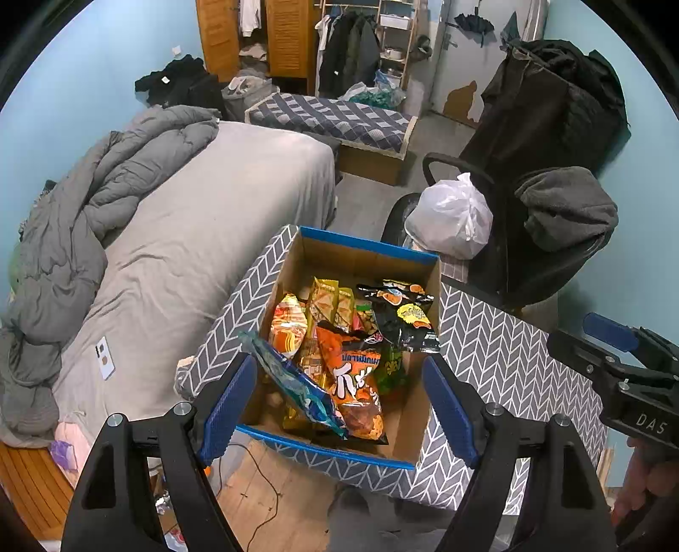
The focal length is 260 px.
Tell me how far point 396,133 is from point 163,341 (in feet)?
4.90

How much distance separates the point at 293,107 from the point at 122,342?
1.70 meters

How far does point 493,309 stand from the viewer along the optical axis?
0.45 metres

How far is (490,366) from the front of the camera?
1.294 ft

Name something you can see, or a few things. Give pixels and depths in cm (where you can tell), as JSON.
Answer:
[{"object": "black bag", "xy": [403, 319], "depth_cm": 26.5}, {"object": "crumpled duvet", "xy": [85, 212]}, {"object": "white plastic bag", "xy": [450, 221], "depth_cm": 64.5}, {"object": "office chair", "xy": [492, 246]}, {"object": "cable", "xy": [268, 481]}, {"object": "open cardboard box", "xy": [369, 251], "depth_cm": 39.0}]

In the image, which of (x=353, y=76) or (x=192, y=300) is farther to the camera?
(x=353, y=76)

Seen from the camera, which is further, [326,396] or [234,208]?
[234,208]

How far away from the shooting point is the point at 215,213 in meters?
0.85

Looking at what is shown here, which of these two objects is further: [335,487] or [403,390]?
[335,487]

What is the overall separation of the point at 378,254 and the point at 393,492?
0.37 metres

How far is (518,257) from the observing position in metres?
0.64

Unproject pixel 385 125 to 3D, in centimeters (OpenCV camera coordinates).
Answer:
(28.9, -98.5, 135.1)

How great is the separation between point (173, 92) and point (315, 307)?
5.847 feet

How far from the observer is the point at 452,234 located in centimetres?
65.0

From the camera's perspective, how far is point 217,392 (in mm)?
87

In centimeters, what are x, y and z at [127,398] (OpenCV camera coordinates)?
(-63.5, 33.4, 53.5)

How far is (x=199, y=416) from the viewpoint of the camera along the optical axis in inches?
2.95

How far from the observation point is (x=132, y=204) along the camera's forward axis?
0.84 metres
